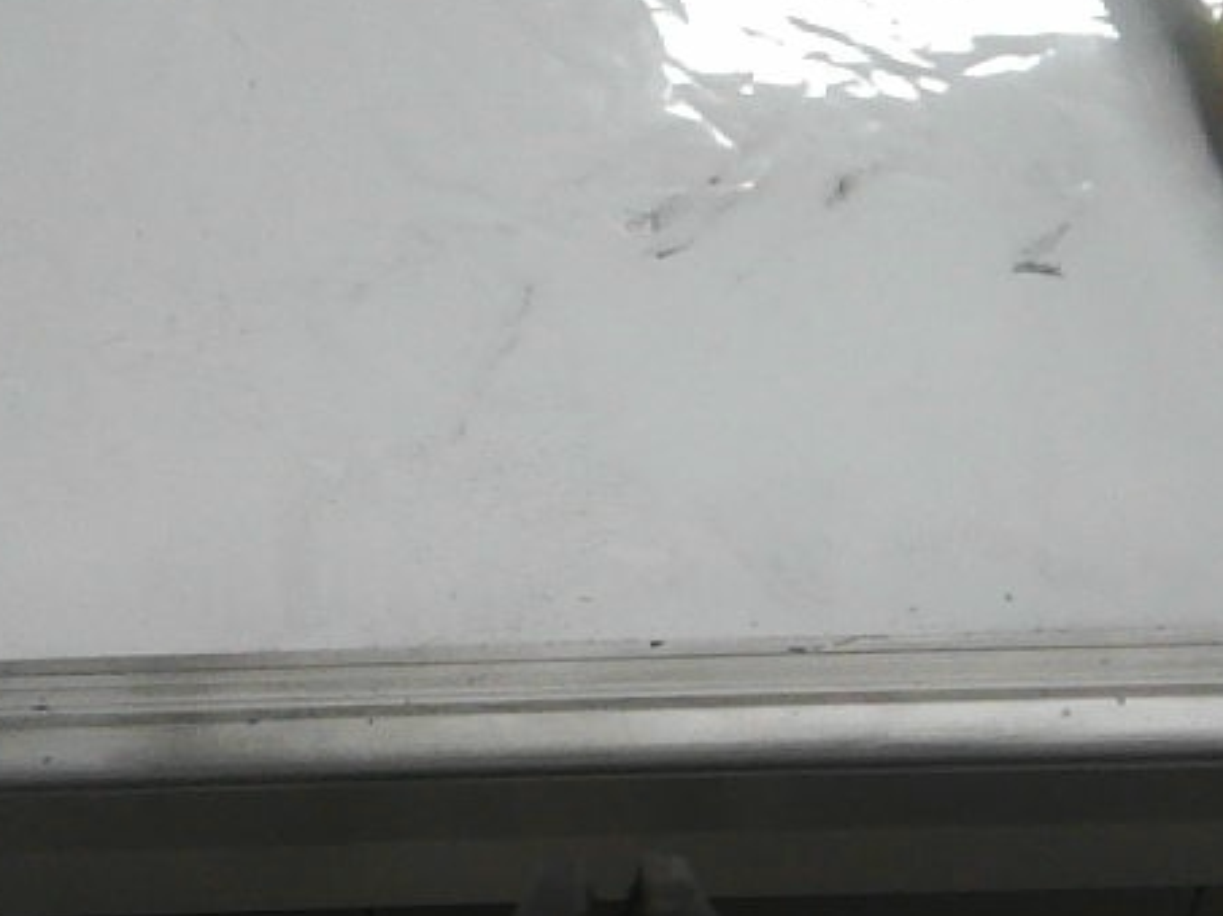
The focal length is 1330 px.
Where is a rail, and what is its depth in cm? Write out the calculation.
Position in the image: (608, 706)
Endpoints: (606, 653), (608, 764)
Span in pixels = √((608 − 606)² + (764 − 653)²) = 111 px
True span ≈ 1.7 cm
Depth = focal length × true span / span in pixels = 1330 × 1.7 / 111 = 20.4 cm
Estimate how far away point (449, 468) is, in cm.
21.0
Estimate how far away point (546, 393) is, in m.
0.211
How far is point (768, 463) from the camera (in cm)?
20.9
